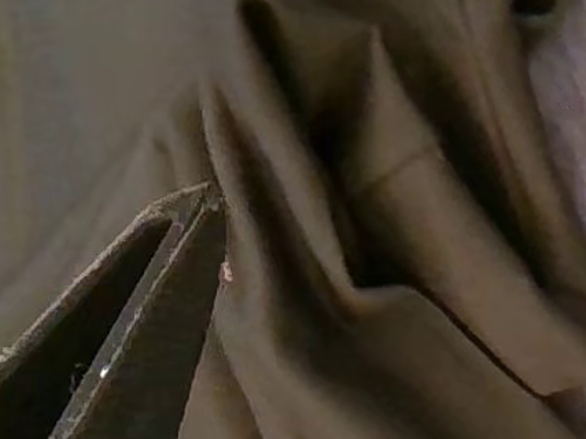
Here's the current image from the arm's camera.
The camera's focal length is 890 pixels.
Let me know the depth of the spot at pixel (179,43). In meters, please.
Approx. 0.235 m.

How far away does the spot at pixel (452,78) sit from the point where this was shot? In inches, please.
Approx. 6.6 in.

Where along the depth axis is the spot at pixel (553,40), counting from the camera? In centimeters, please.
Approx. 17.6 cm.

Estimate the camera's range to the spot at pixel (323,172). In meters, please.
Approx. 0.172 m.

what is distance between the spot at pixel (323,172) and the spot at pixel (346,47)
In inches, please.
Approx. 0.9 in.

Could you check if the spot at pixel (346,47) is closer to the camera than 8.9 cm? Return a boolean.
False

